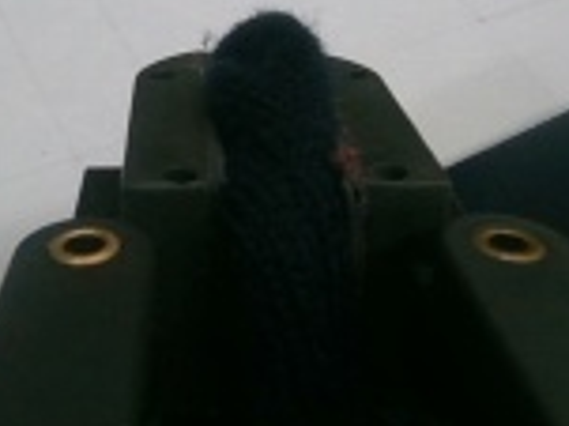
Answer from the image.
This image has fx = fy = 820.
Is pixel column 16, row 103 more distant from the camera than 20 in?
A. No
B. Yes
A
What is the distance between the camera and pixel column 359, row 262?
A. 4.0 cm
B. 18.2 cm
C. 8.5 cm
C
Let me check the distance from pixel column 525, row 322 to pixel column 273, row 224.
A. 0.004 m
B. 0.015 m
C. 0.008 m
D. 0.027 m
D
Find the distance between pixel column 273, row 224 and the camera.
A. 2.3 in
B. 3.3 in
B
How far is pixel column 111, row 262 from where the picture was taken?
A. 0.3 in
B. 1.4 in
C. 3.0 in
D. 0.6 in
C
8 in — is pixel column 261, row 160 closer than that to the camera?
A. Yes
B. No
A
